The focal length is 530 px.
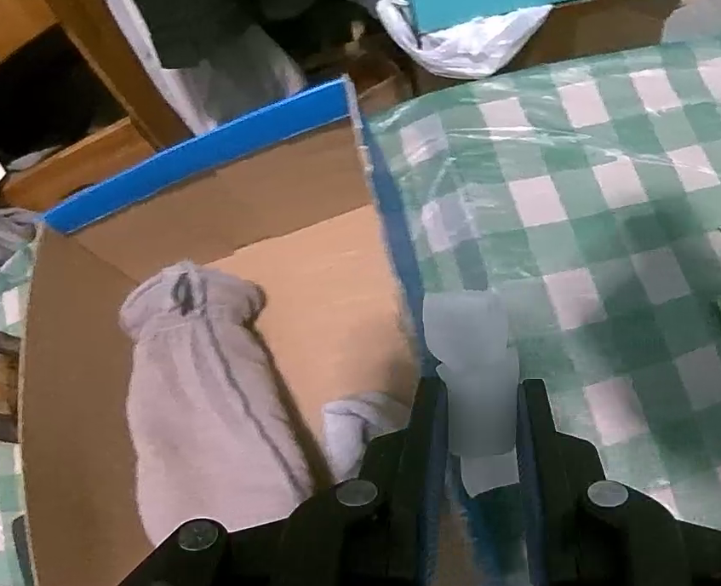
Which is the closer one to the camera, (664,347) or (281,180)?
(664,347)

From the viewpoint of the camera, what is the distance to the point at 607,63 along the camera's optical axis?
327 millimetres

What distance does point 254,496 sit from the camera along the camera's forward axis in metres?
0.236

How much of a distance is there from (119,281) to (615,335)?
0.340 meters

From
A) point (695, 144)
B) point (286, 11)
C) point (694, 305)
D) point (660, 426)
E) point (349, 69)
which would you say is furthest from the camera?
point (349, 69)

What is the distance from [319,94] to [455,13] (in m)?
0.290

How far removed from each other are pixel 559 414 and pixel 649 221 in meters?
0.140

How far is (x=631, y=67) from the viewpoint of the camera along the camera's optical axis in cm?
32.2

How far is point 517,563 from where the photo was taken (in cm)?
23.4

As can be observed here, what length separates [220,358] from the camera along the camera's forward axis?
11.11 inches

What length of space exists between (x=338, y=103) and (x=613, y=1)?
16.14 inches

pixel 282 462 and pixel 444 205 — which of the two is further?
pixel 444 205

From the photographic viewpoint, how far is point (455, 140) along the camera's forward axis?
1.095 feet

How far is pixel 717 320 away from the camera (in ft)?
0.843

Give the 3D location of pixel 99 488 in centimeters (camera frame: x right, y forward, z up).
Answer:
(-16.7, 28.0, -12.0)

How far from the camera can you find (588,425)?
25.1 cm

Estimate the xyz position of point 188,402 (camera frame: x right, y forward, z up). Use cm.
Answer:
(-9.6, 27.1, -5.9)

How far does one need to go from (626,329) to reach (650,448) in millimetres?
71

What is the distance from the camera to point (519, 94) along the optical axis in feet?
1.109

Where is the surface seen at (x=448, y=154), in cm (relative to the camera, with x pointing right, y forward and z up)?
(5.6, 33.1, 9.1)

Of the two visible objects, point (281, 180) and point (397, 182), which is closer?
point (281, 180)

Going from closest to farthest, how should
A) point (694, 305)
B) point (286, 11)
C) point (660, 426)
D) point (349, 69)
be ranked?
point (660, 426), point (694, 305), point (286, 11), point (349, 69)

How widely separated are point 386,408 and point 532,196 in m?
0.161
